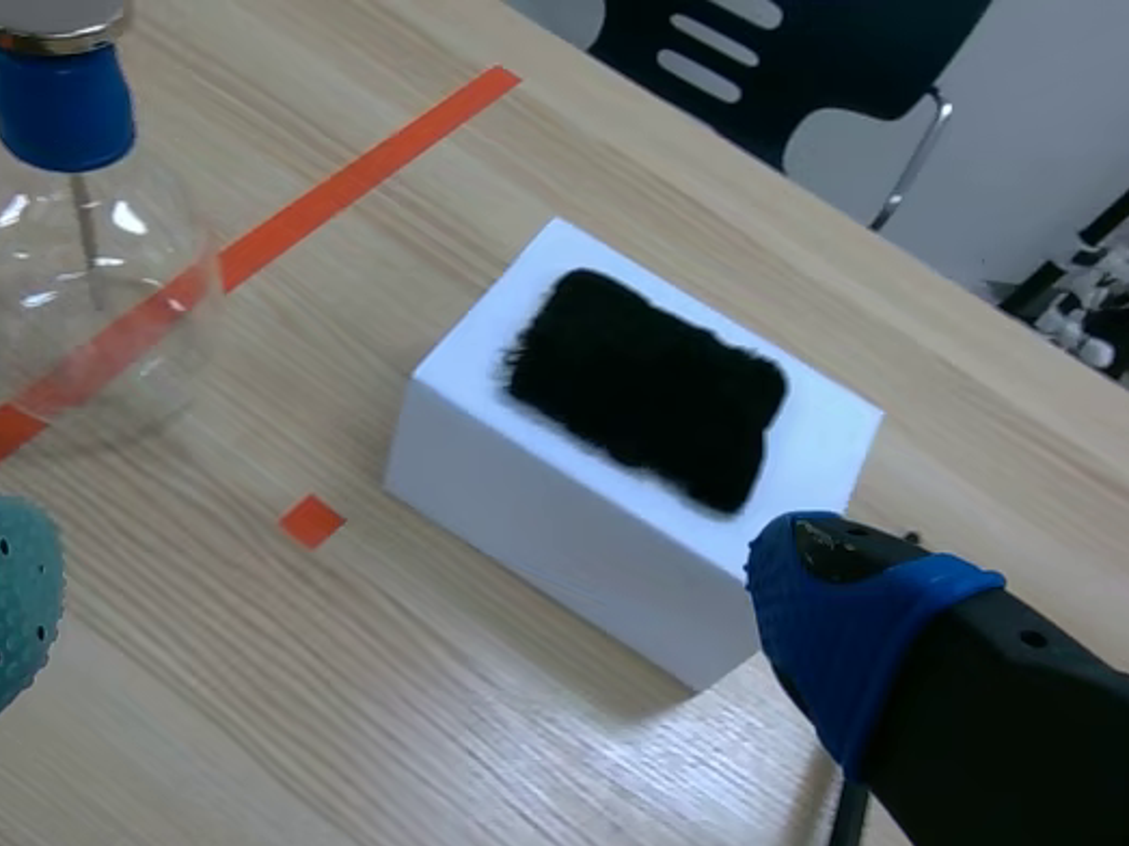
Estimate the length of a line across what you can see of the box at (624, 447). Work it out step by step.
True span ≈ 13.0 cm
Edges: (539, 587), (709, 309)
Span in pixels = √((709 - 539)² + (587 - 309)²) = 326 px
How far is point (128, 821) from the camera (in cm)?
27.3
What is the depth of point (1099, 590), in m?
0.43
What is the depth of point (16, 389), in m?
0.31
